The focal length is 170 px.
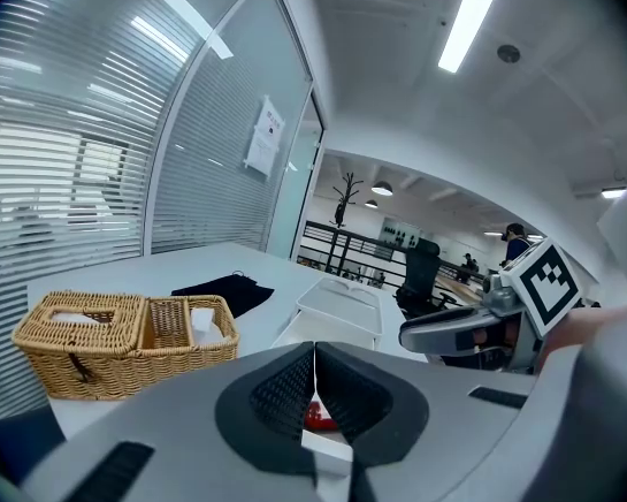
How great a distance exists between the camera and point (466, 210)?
3.470 metres

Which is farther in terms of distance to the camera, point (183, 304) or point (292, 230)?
point (292, 230)

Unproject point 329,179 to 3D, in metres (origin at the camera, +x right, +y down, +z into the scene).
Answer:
(0.367, -1.636, 3.794)

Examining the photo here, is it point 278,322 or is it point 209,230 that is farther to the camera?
point 209,230

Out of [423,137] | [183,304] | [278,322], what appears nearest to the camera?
[183,304]

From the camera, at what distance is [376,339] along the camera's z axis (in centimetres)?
31.2

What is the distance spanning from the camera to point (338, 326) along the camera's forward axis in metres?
0.333

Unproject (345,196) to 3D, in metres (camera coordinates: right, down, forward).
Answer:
(0.419, -0.714, 2.201)

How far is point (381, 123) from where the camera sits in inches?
85.37

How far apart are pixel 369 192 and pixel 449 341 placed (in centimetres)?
429.4

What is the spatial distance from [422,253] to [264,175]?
184.8 centimetres

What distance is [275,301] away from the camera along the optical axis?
0.500 m

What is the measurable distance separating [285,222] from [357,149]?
5.007 feet

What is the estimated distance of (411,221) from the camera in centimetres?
384.5

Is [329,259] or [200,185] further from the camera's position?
[329,259]

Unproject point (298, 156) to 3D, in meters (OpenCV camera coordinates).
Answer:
(-0.157, -1.018, 1.735)

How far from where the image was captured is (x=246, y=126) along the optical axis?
2.719ft

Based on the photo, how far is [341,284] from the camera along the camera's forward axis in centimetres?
54.5

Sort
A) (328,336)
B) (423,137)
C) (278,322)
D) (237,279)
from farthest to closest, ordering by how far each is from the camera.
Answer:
(423,137)
(237,279)
(278,322)
(328,336)

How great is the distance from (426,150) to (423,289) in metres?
1.975

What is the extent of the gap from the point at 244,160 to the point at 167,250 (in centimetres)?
65.1

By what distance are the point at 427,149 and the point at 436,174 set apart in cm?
40.0

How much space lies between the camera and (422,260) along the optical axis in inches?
71.81
